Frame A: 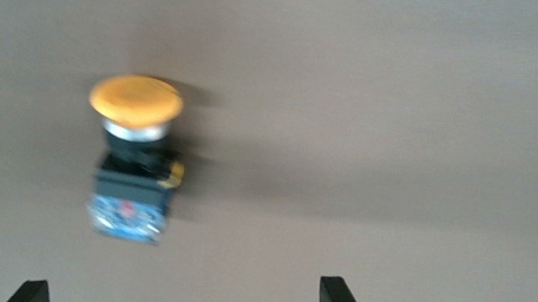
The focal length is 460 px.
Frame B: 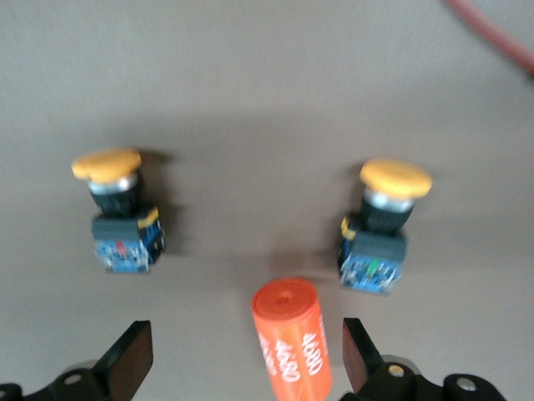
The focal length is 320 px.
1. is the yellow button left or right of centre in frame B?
right
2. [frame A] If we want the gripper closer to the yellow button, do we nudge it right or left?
left
